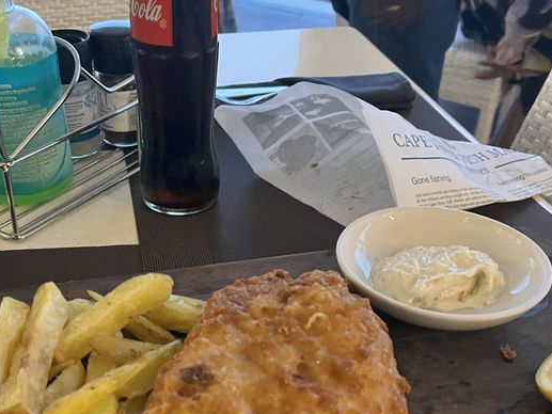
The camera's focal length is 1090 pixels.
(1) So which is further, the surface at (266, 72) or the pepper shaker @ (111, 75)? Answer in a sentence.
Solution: My answer is the surface at (266, 72).
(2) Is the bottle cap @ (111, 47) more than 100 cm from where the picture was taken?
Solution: No
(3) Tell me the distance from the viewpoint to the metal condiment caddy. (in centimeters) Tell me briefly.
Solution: Somewhere near 81.1 cm.
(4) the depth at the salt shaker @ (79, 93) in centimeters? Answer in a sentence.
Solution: I'd say 81.4 cm.
